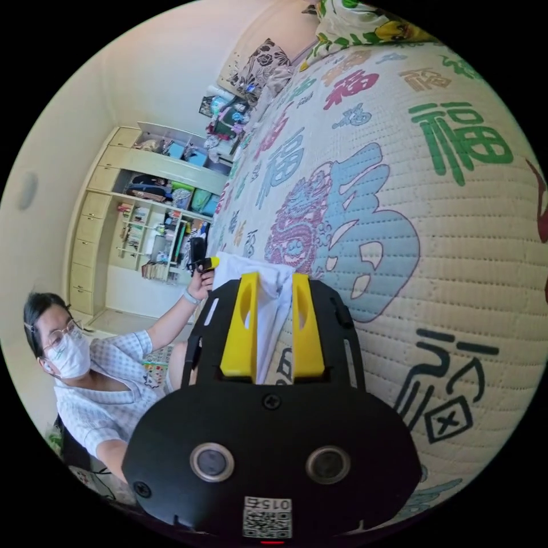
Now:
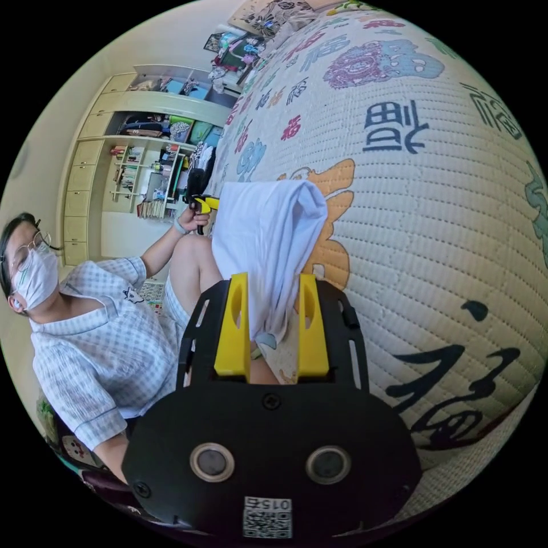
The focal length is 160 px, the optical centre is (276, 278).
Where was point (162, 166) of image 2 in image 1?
[166, 230]
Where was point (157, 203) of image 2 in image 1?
[161, 266]
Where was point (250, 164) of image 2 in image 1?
hidden
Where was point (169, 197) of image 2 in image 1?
[172, 261]
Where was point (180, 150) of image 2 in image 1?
[182, 217]
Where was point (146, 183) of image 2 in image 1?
[151, 244]
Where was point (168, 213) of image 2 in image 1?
[171, 276]
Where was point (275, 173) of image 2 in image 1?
hidden
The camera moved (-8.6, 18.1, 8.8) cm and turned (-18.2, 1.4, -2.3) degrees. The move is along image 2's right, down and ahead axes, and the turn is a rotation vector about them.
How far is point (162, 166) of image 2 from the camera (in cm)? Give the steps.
Match in image 1: (166, 230)
Lens distortion: too large to triangulate
Depth ≈ 161.3 cm
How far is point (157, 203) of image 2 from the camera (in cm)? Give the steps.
Match in image 1: (161, 266)
Lens distortion: too large to triangulate
Depth ≈ 175.1 cm
